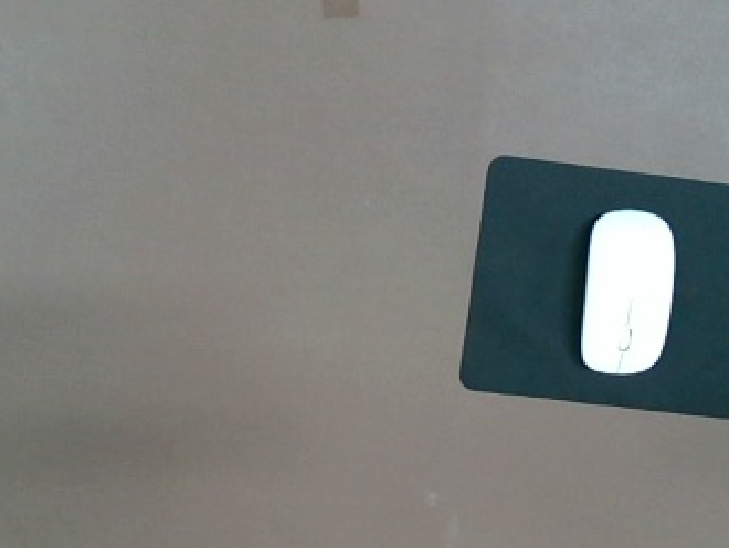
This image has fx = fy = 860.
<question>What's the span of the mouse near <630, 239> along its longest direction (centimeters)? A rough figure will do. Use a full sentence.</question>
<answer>A ruler laid along the mouse near <630, 239> would read about 11 centimeters.</answer>
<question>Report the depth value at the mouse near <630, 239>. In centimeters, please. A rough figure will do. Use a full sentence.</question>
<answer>Along the camera's viewing axis, the mouse near <630, 239> is 58 centimeters out.</answer>
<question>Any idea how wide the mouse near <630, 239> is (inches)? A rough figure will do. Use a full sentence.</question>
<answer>In reality, the mouse near <630, 239> is 2 inches wide.</answer>
